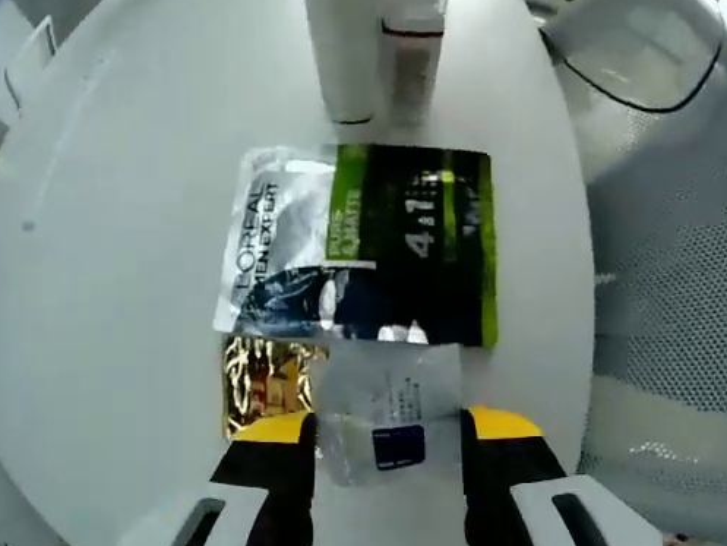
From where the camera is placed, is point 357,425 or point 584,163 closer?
point 357,425

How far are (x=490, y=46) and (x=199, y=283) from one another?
29.4cm

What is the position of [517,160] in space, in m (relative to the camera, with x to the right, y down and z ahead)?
(0.100, -0.075, 0.176)

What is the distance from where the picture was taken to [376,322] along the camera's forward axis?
161 mm

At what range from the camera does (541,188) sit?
0.562 feet

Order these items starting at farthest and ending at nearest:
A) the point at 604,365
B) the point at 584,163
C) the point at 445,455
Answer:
the point at 584,163 > the point at 604,365 > the point at 445,455

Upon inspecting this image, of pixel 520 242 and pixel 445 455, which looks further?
pixel 520 242

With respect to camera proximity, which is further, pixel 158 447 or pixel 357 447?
pixel 158 447

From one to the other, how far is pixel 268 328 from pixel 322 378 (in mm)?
51

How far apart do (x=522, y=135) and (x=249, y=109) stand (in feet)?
0.649

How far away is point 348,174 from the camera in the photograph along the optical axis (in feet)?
0.580

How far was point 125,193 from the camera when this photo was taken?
19.4cm

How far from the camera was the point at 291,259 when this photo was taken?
0.171m

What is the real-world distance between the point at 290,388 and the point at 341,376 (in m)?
0.045

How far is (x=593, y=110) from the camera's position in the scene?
0.179 meters

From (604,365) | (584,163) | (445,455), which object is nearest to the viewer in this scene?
(445,455)

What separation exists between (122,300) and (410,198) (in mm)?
214

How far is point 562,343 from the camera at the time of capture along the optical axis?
0.502 feet

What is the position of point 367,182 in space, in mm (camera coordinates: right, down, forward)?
(2, -53, 175)

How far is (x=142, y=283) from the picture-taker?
0.584 feet

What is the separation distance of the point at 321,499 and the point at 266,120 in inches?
9.77

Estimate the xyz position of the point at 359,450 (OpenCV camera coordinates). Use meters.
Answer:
(-0.003, 0.079, 0.123)

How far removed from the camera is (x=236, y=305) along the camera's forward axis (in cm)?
16.9
